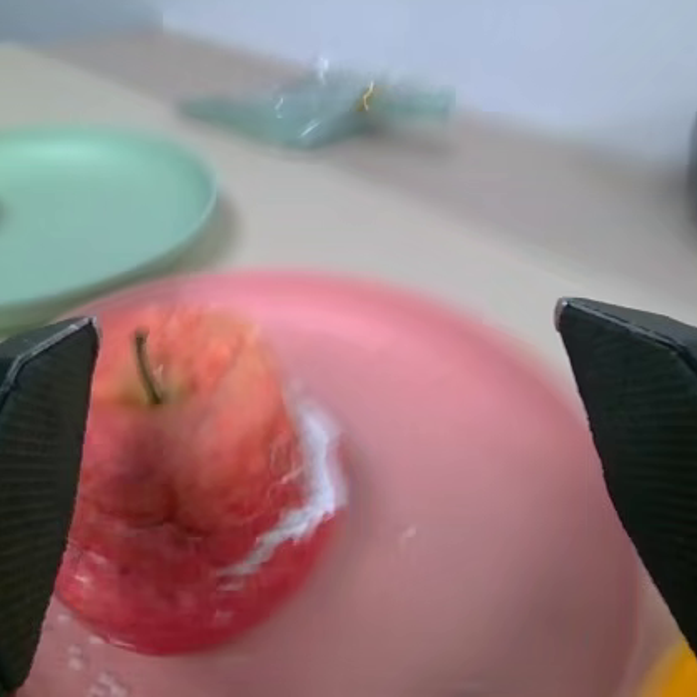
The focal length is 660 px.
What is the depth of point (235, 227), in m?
0.35
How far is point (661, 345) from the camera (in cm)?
7.5
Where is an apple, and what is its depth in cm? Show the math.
Location: (212, 489)
Edge pixels: (180, 651), (240, 317)
Span in the image = √((240 − 180)² + (651 − 317)²) = 339 px
Actual span ≈ 7.9 cm
Depth = focal length × actual span ÷ span in the image = 660 × 7.9 ÷ 339 = 15.4 cm
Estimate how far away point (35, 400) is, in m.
0.07
